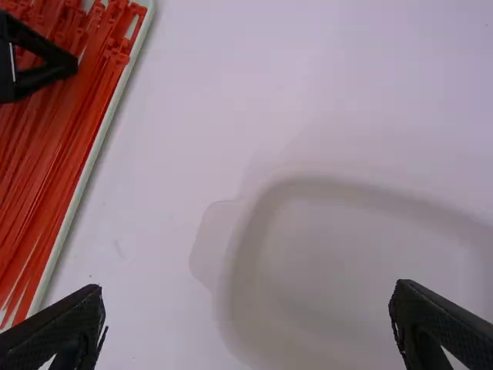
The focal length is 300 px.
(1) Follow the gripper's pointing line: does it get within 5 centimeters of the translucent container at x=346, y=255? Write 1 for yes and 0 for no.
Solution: 0
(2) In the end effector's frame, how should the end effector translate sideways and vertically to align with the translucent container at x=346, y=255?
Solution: Right 74 millimeters / down 74 millimeters.
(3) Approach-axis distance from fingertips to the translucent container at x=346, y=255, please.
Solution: 115 millimeters.
